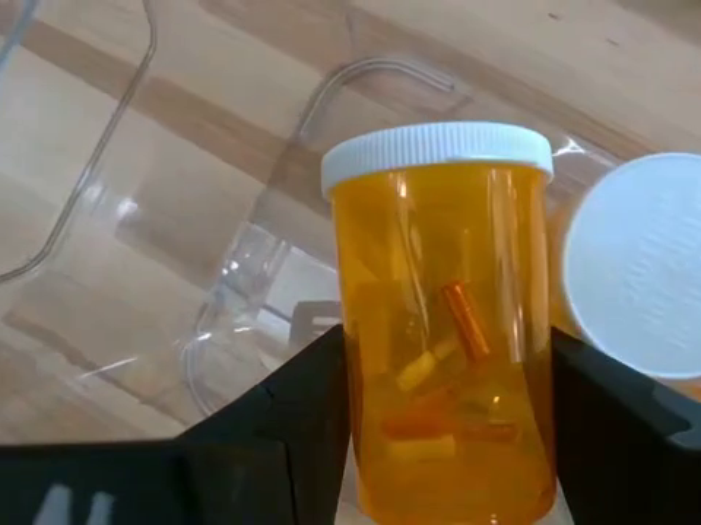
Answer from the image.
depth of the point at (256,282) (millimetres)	172
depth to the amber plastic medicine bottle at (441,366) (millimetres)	76
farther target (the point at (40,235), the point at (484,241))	point at (40,235)
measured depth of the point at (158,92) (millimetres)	179
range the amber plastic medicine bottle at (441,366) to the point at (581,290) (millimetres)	32
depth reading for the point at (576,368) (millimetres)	77
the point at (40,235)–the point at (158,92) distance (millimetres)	68
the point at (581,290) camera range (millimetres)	85
